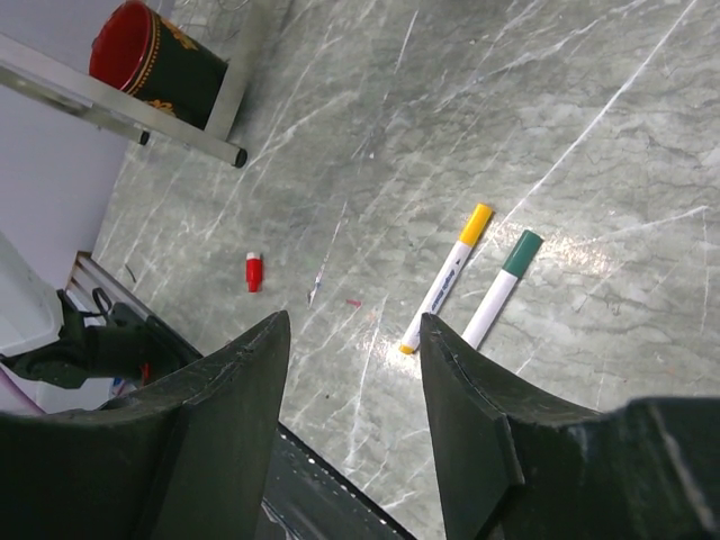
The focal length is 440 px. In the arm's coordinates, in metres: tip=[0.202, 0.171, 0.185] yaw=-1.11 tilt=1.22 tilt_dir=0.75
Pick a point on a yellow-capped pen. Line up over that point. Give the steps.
Yellow-capped pen: at (446, 278)
Where the gripper would land: (530, 349)
Offset right in the picture ~ -0.052 m
Offset up in the picture ~ 0.052 m
Picture right, in the arm's axes = (cos(yaw), sin(yaw)) = (cos(-1.11), sin(-1.11)) = (0.445, -0.896)
Picture up, in the arm's axes = (-sin(yaw), cos(yaw)) = (0.896, 0.445)
Move = offset right * picture right + offset up * picture up = -0.052 * (0.445, -0.896) + 0.052 * (0.896, 0.445) = (0.023, 0.070) m
New position = tip + move = (0.202, 0.171) + (0.023, 0.070) = (0.225, 0.241) m
Length of the move = sqrt(0.023**2 + 0.070**2) = 0.074 m
Already lined up (within 0.02 m)? 0.074 >= 0.02, so no
